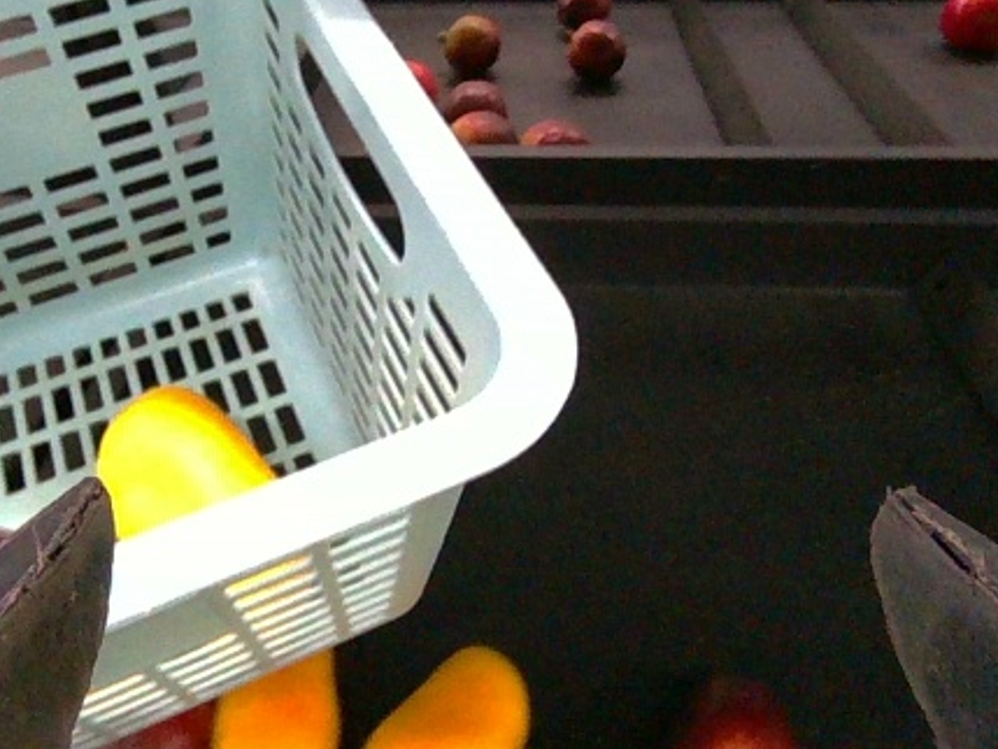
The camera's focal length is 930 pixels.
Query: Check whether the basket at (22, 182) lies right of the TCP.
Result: no
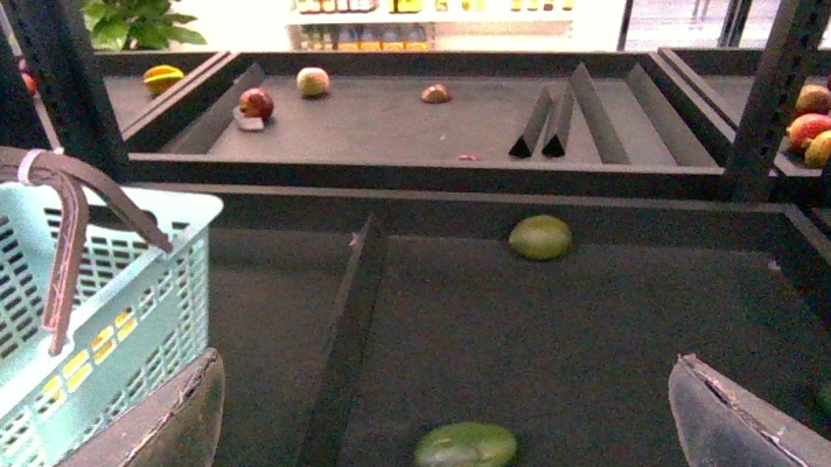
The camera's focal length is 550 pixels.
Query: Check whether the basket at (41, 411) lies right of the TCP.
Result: no
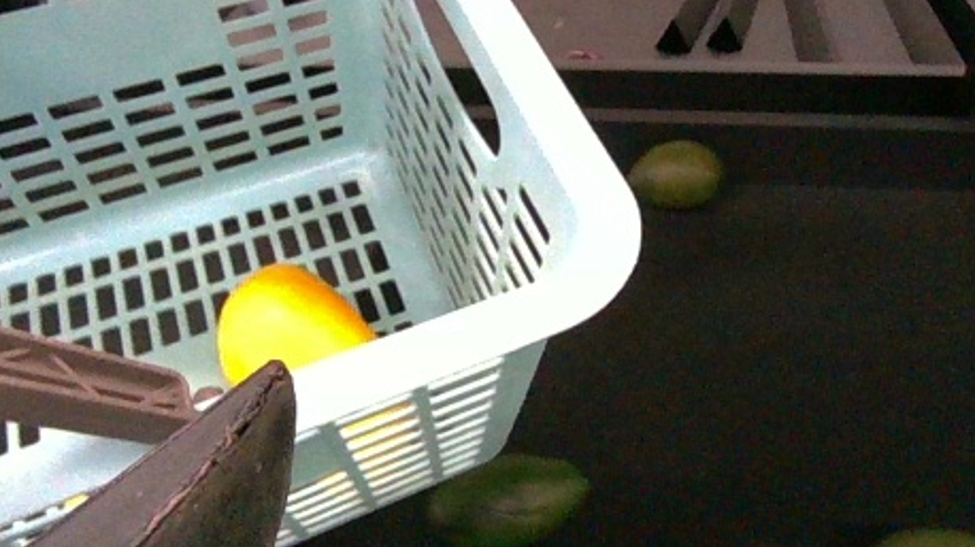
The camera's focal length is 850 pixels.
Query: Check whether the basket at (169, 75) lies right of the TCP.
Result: no
